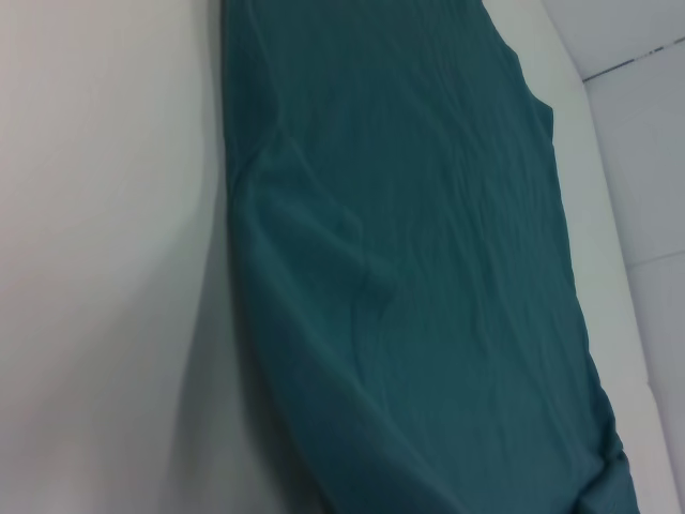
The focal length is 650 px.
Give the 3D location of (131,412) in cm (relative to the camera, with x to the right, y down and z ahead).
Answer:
(-5.9, 4.4, 19.0)

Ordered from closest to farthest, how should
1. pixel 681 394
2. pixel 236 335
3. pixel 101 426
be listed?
pixel 101 426 < pixel 236 335 < pixel 681 394

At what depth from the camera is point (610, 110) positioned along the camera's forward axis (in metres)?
1.144

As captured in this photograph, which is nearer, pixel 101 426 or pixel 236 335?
pixel 101 426

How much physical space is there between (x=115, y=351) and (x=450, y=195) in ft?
1.015

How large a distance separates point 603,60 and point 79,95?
3.706 feet

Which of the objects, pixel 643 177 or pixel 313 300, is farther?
pixel 643 177

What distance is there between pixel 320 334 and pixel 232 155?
8.0 centimetres

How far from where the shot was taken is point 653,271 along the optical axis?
3.261 ft

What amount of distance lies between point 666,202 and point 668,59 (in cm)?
27.0

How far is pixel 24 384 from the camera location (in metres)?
0.166

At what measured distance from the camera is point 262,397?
23.9cm

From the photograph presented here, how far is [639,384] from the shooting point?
0.845m

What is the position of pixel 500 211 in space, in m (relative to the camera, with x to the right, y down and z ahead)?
(0.137, -0.041, 0.543)

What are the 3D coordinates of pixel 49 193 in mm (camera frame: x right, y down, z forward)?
(-82, -20, 189)

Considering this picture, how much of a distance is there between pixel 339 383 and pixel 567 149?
2.403 ft

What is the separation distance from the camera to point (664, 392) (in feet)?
2.998

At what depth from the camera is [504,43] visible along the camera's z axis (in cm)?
70.9

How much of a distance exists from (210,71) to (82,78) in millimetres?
68

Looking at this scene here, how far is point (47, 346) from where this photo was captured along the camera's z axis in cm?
17.4

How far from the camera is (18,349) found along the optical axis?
6.59 inches

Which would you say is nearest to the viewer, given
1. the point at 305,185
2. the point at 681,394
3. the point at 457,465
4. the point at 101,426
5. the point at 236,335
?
the point at 101,426

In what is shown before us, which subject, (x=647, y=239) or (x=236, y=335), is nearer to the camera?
(x=236, y=335)
